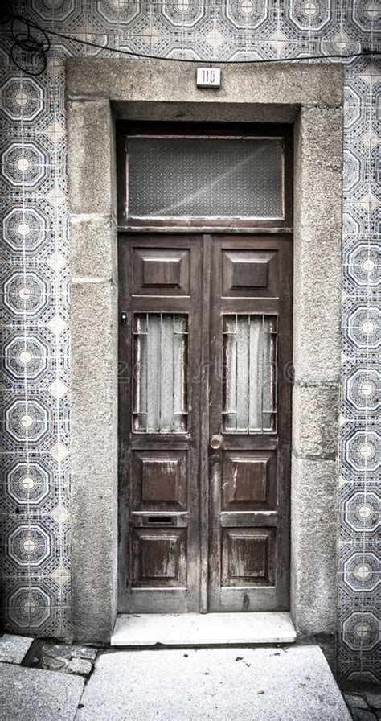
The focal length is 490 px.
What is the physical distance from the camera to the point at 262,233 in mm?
3205

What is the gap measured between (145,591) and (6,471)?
1.20 metres

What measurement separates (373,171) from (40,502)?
2.91 m

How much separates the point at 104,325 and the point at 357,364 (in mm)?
1590

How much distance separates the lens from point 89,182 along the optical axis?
2.96 meters

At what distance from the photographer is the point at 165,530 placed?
3275 millimetres

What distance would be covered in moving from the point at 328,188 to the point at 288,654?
2.82 metres

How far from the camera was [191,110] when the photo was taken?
3.05m

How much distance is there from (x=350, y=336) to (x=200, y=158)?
1.50 metres

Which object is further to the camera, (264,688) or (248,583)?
(248,583)

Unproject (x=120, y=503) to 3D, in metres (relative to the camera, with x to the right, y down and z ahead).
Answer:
(-0.46, 0.94, 3.24)

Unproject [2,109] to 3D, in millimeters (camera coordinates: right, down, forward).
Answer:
(-1133, -1516, 2977)

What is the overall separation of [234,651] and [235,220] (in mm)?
2677

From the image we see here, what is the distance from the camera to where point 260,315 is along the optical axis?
3240 millimetres

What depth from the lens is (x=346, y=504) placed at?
10.2 ft

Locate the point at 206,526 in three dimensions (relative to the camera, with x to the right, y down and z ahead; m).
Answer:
(0.11, 1.09, 3.25)

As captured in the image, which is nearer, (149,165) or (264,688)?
(264,688)

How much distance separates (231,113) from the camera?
308 cm

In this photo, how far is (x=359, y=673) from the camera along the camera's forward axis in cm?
313

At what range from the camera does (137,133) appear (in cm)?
318
